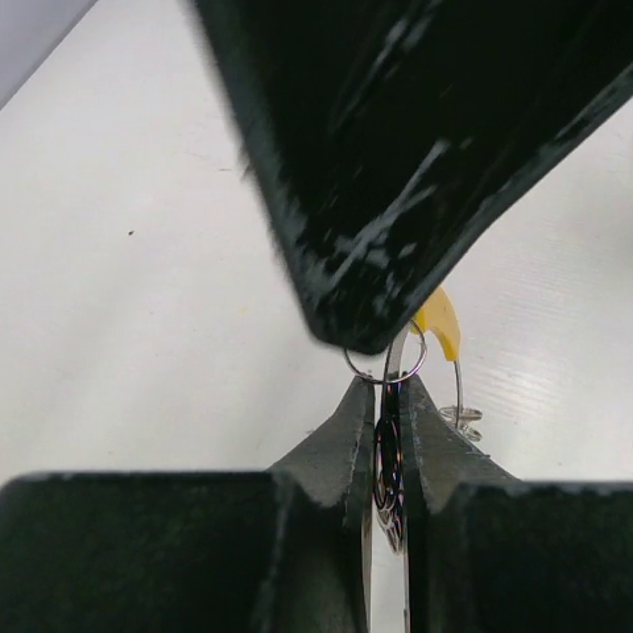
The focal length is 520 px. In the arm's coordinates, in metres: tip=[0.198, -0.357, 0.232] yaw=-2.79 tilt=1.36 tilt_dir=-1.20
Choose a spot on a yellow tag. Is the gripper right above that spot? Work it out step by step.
Yellow tag: at (435, 317)
Going straight down, the gripper lands at: (393, 384)
Error right in the image ≈ 0.012 m
Error up in the image ≈ 0.032 m
Image right, in the arm's axes = (cos(yaw), sin(yaw)) = (cos(-2.79), sin(-2.79)) = (-0.939, -0.344)
Image up, in the arm's axes = (-sin(yaw), cos(yaw)) = (0.344, -0.939)
Move = error right × image right + error up × image up = 0.012 × (-0.939, -0.344) + 0.032 × (0.344, -0.939) = (0.000, -0.034) m
Target = tip + move = (0.198, -0.357) + (0.000, -0.034) = (0.198, -0.391) m
Length of the move = √(0.000² + (-0.034)²) = 0.034 m
Lined up (within 0.02 m)? 0.034 ≥ 0.02, so no
